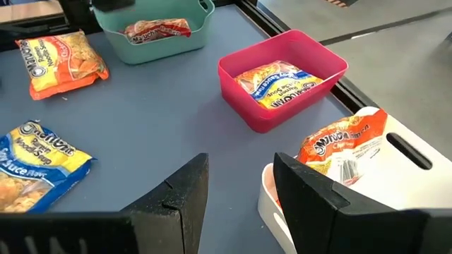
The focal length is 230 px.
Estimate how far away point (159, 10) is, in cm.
49.2
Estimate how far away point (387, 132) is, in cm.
28.9
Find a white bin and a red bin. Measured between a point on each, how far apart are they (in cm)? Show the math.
White bin: at (395, 176), depth ≈ 29.4 cm
Red bin: at (260, 116), depth ≈ 32.2 cm
Gap in the image plane ≈ 18.8 cm
Depth gap = 32.2 - 29.4 = 2.8 cm
Total distance = √(gap in the image plane² + depth gap²) = √(18.8² + 2.8²) = 19.0 cm
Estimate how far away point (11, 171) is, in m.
0.26
